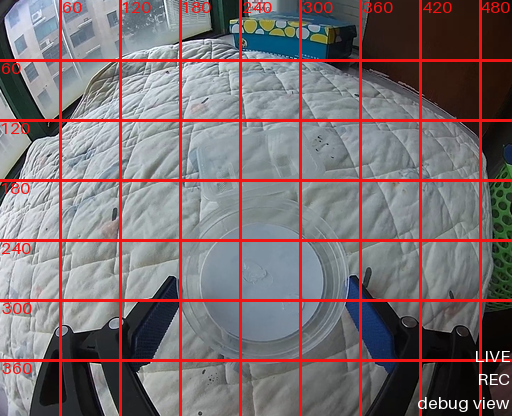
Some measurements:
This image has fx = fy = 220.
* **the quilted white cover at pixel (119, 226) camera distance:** 16.4 centimetres
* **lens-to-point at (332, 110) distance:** 23.3 centimetres
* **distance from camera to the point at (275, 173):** 18.3 centimetres
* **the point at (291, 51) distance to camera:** 32.4 centimetres
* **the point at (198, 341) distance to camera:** 11.6 centimetres
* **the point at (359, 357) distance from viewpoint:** 10.3 centimetres
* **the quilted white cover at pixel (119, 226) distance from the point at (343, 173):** 20.2 centimetres
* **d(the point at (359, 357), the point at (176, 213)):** 17.2 centimetres
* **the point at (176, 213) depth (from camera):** 16.7 centimetres
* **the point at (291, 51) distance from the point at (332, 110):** 20.0 centimetres
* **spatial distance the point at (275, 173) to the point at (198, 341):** 14.2 centimetres
